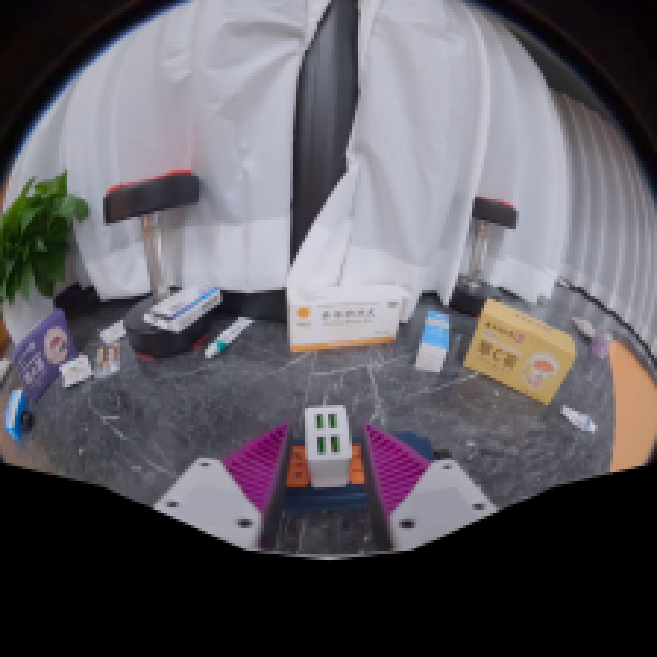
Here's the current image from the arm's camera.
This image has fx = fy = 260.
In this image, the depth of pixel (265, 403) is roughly 29.0 centimetres.
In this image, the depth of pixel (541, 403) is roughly 27.9 centimetres.
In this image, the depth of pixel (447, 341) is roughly 35.0 centimetres.
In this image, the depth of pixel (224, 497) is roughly 7.3 centimetres.
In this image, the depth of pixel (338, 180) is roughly 34.0 centimetres.
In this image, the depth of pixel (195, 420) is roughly 25.1 centimetres.
